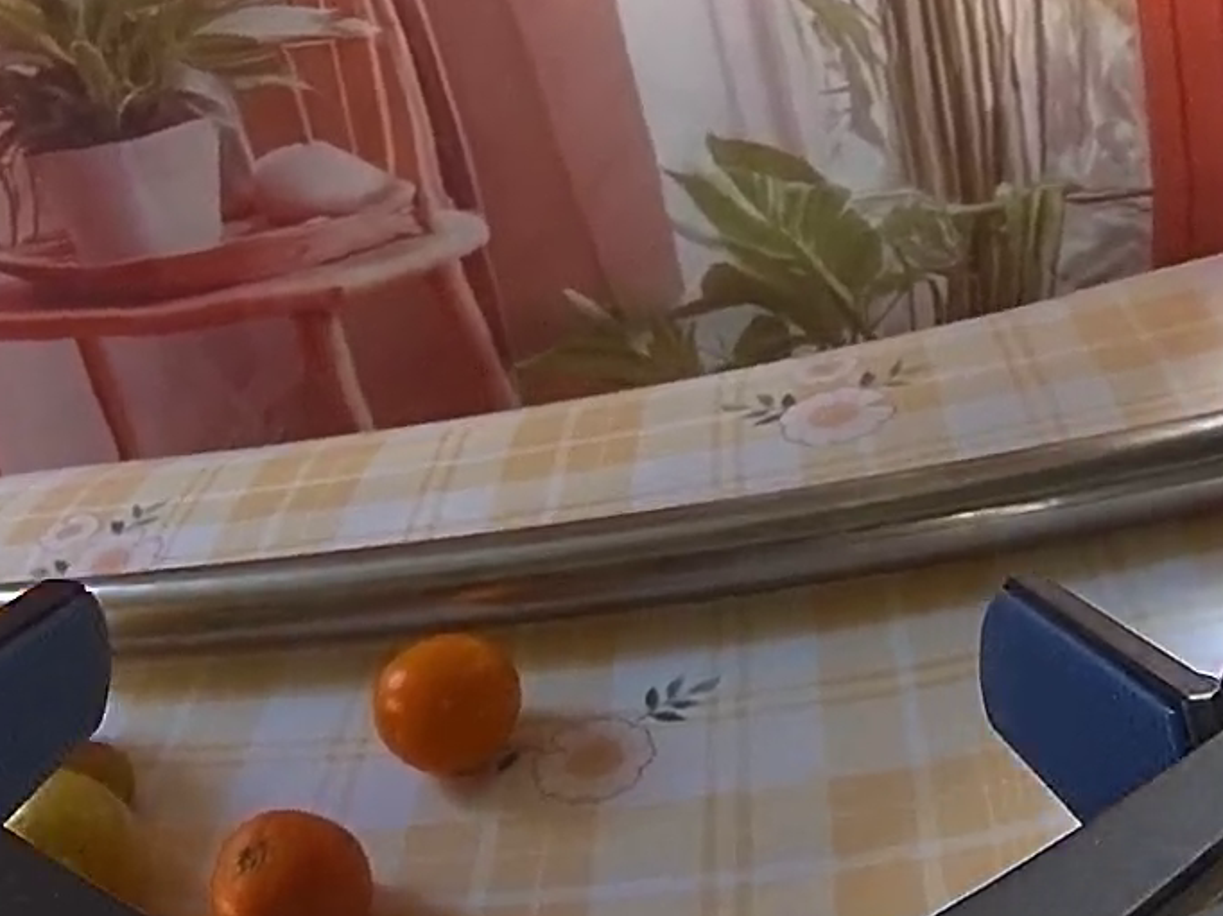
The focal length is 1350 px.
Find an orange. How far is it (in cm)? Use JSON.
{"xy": [443, 699], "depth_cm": 32.7}
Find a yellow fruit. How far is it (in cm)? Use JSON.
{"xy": [74, 821], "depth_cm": 29.7}
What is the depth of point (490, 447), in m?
0.49
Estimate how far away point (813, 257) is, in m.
0.78
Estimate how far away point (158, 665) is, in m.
0.41
